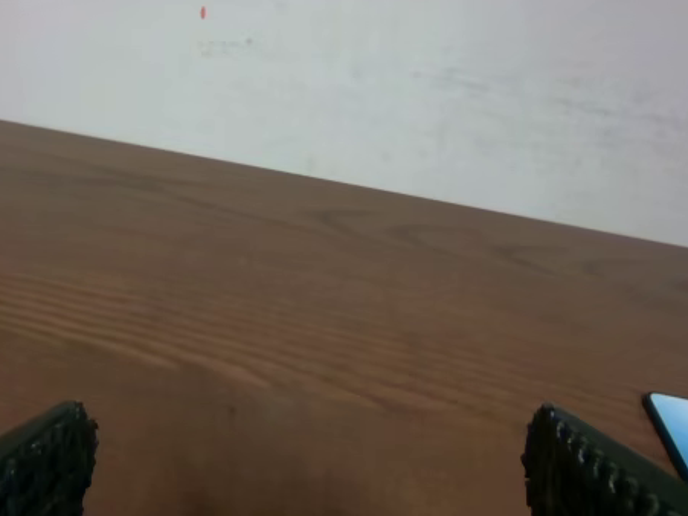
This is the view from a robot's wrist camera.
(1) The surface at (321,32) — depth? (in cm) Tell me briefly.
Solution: I'd estimate 52.9 cm.
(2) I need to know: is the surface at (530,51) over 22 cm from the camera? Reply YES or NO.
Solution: YES
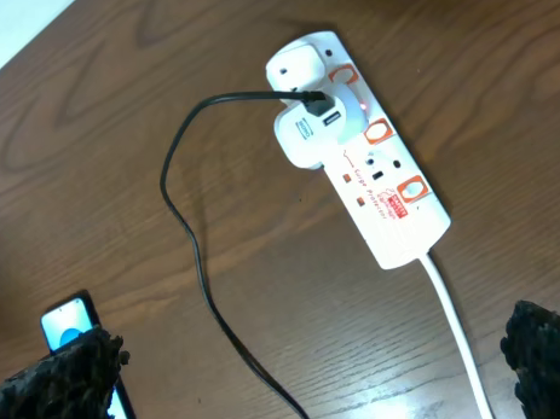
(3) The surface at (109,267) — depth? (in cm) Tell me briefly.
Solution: I'd estimate 43.7 cm.
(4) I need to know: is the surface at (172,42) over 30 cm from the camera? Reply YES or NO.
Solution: YES
